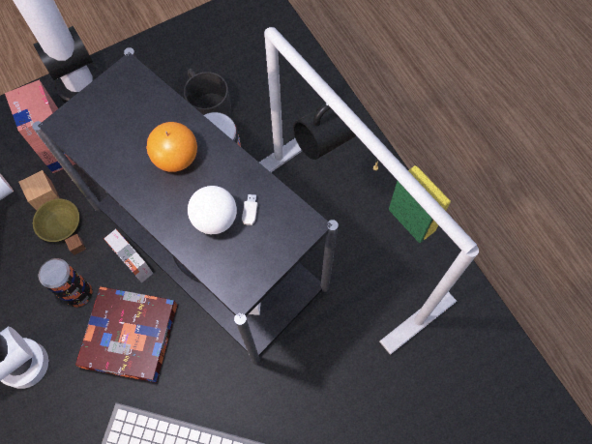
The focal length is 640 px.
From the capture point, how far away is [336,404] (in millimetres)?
1119

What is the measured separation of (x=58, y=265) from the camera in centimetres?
107.8

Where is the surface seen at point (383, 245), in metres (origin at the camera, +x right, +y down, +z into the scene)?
(0.169, 0.045, 1.230)

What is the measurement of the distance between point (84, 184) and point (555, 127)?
1.61 meters

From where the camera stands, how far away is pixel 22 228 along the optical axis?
49.15 inches

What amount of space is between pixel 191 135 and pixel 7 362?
1.617 feet

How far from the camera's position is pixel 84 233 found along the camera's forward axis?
1244mm

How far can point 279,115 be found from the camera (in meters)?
1.13

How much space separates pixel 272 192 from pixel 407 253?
0.40 meters

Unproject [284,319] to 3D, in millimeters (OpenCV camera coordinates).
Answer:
(-20, 178, 1160)

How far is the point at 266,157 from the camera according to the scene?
129.2cm

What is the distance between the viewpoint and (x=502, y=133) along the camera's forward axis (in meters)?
2.13

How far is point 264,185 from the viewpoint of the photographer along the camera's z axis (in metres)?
0.93

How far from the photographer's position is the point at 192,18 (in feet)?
4.71

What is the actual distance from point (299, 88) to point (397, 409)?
684 millimetres

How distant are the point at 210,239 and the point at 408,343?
46.1 centimetres

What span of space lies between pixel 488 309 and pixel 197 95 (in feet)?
2.38

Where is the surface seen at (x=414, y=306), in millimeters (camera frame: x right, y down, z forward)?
(220, 156, 1185)
